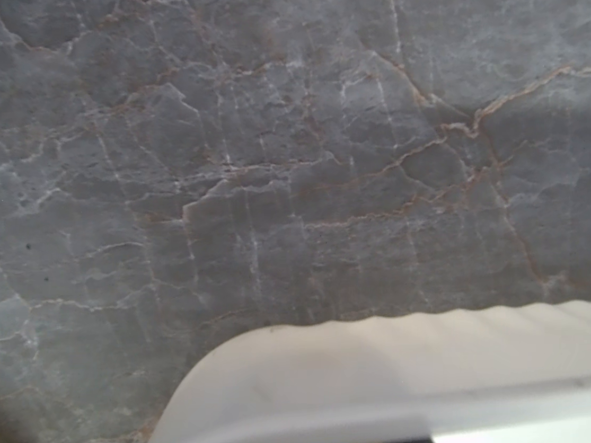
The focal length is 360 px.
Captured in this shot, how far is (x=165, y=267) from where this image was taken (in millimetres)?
127

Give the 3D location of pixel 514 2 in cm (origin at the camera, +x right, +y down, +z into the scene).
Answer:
(7.7, -7.2, 12.0)

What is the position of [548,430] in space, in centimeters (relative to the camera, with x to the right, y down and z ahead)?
(10.5, 8.1, 14.7)

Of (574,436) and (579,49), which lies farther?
(574,436)

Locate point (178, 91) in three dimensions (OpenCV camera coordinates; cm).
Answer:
(-3.8, -4.0, 11.7)

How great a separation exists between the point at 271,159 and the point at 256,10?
4.5 centimetres

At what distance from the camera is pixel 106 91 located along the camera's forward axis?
4.54 inches

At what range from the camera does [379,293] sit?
13.4 cm

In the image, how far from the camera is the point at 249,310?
13.1 cm

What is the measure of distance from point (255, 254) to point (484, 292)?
90 millimetres

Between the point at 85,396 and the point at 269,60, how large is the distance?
12.7 centimetres

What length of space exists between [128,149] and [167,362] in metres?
0.071

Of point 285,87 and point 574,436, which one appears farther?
point 574,436

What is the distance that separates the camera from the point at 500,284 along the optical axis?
0.450ft

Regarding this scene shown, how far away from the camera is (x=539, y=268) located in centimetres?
13.7

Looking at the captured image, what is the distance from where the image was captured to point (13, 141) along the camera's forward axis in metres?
0.116

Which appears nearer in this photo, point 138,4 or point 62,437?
point 138,4

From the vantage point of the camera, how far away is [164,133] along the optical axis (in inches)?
4.68

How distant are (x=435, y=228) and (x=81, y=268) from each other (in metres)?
0.125

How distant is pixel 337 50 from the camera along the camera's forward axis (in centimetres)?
11.8
